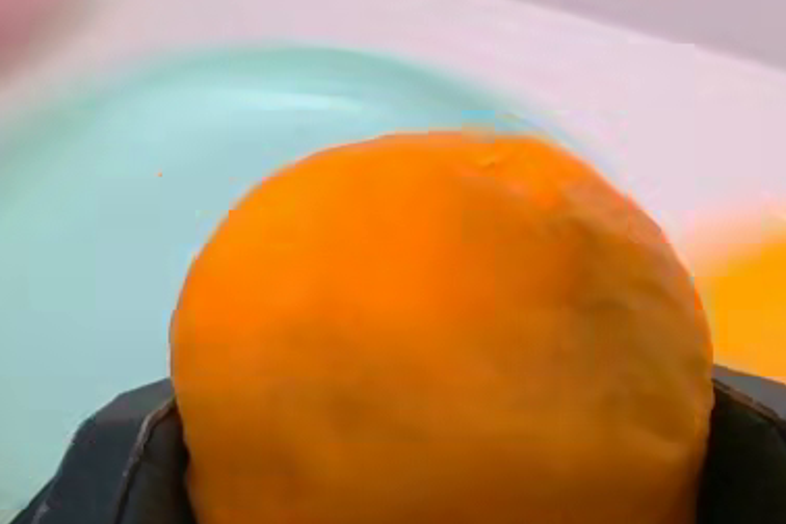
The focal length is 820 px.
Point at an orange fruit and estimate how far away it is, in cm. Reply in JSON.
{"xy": [439, 452], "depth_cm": 7.1}
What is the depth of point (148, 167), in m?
0.254
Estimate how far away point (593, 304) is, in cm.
7.6
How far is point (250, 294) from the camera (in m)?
0.078
